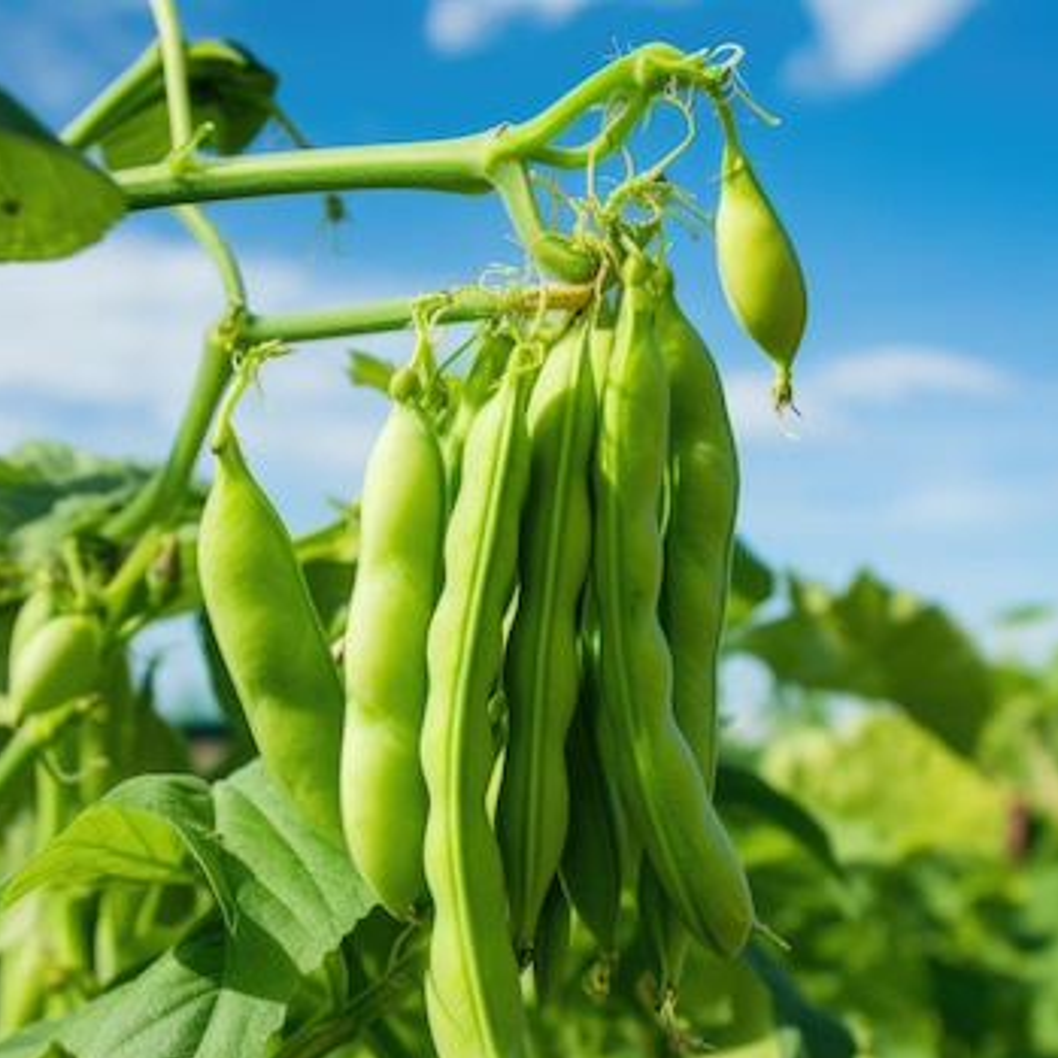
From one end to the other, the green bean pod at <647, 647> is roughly 10.0 centimeters.
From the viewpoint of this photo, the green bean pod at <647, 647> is 40.2 centimeters away.
